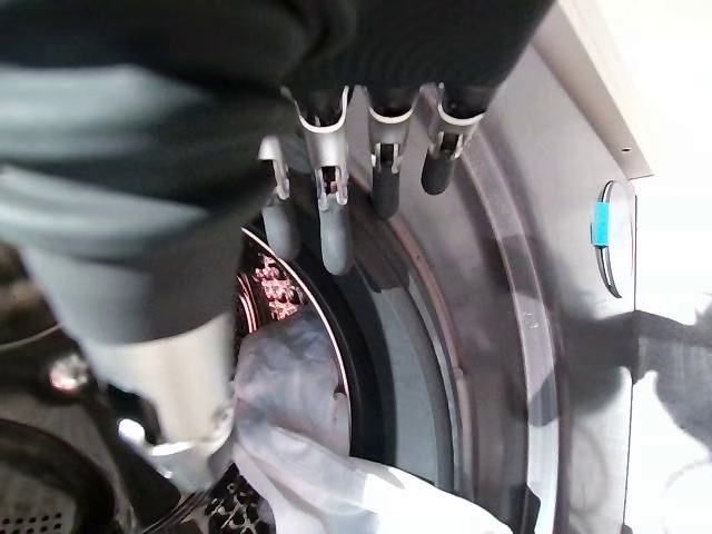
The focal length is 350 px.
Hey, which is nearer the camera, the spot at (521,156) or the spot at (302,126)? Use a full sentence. Comparing the spot at (521,156) with the spot at (302,126), the nearer to the camera is the spot at (302,126).
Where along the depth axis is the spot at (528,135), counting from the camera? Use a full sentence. From where the picture was taken, the spot at (528,135) is about 7.6 inches away.
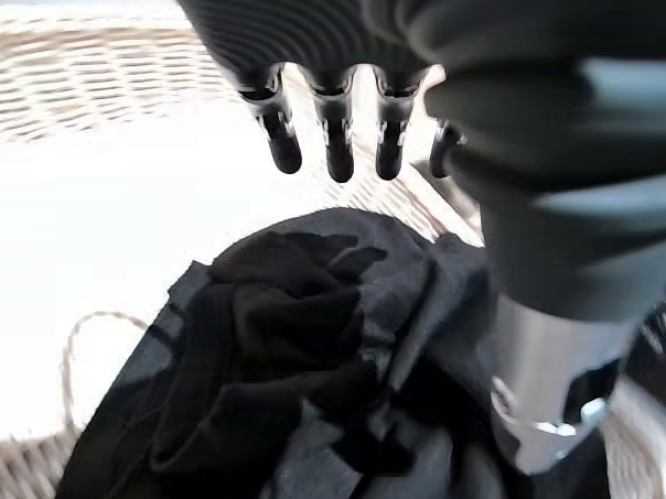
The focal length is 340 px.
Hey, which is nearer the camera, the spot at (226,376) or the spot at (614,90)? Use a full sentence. Comparing the spot at (226,376) with the spot at (614,90), the nearer to the camera is the spot at (614,90).
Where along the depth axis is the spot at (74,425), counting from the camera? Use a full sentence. From where the picture was taken, the spot at (74,425) is about 7.1 inches away.
